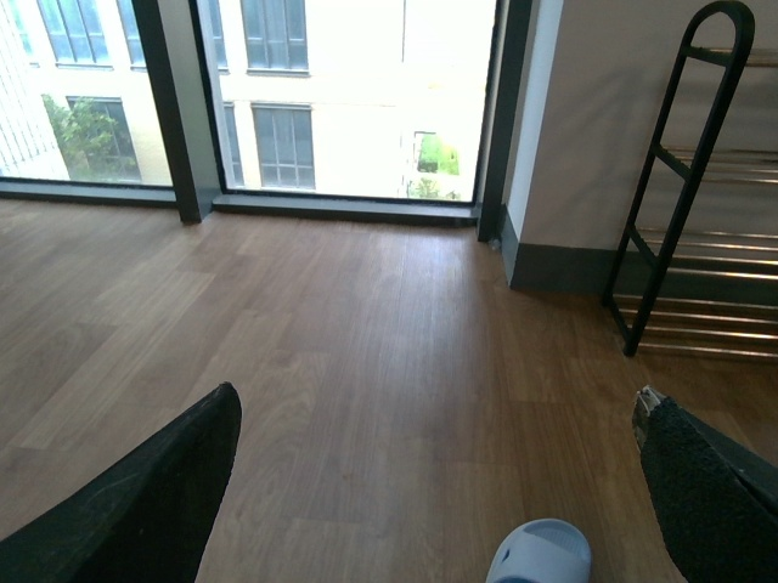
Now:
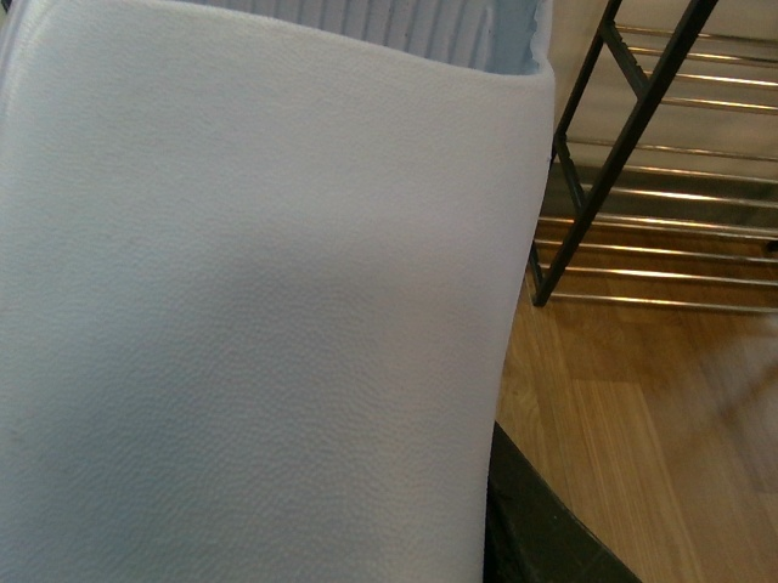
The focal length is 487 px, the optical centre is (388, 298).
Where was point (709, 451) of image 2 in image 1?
out of view
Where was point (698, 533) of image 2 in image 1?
out of view
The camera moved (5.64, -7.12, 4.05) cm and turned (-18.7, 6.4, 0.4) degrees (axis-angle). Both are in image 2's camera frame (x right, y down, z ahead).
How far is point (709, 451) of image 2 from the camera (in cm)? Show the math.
Same point in image 1: out of view, so can't triangulate
Estimated depth ~ 56.0 cm
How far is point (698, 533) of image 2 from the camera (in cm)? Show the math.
Same point in image 1: out of view, so can't triangulate
Estimated depth ~ 51.0 cm
